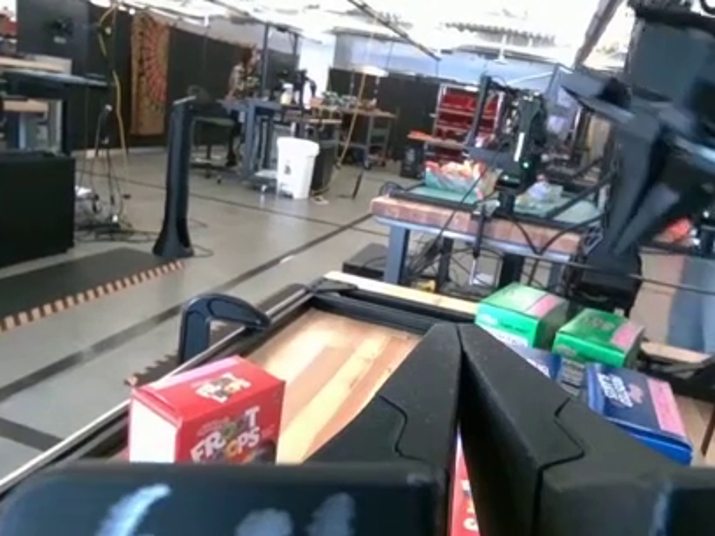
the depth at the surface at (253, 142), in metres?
approx. 5.81 meters
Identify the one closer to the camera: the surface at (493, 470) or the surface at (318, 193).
the surface at (493, 470)
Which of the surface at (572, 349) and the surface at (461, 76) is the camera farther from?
the surface at (461, 76)
